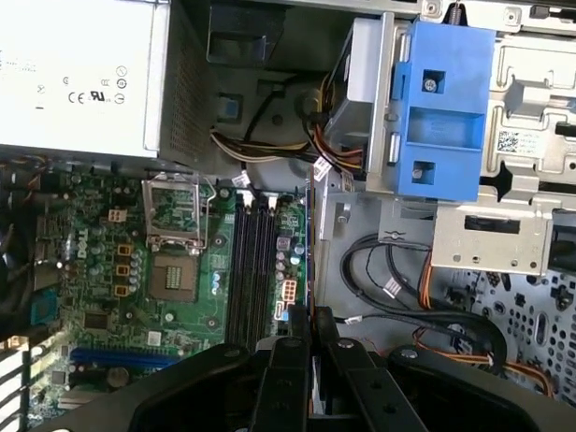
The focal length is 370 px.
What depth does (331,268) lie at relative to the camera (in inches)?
13.67

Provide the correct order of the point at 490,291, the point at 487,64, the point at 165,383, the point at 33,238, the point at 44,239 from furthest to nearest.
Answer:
the point at 44,239 → the point at 490,291 → the point at 33,238 → the point at 487,64 → the point at 165,383

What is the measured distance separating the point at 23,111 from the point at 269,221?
191 millimetres

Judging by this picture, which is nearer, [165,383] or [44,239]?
[165,383]

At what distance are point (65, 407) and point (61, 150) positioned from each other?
260mm

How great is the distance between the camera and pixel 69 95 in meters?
0.18

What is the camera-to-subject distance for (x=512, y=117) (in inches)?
7.30

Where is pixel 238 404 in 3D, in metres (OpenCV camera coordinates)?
(-0.014, 0.055, 0.106)

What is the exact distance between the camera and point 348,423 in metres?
0.08

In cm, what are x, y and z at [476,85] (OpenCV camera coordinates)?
(8.9, -6.2, 17.5)

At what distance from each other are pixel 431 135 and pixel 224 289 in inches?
8.79

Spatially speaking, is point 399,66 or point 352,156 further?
point 352,156

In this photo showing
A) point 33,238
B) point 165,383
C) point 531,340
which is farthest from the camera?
point 33,238

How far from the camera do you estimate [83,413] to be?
79 millimetres

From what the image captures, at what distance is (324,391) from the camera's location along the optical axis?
0.405 feet

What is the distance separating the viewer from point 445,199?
17.8cm

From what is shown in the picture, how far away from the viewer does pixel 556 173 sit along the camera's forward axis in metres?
0.19

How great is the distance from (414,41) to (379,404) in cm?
16.0

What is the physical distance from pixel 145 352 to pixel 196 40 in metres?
0.27

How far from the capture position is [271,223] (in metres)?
0.32

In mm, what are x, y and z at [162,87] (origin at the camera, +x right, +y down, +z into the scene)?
(-62, -64, 183)

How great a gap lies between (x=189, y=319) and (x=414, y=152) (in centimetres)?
24.9
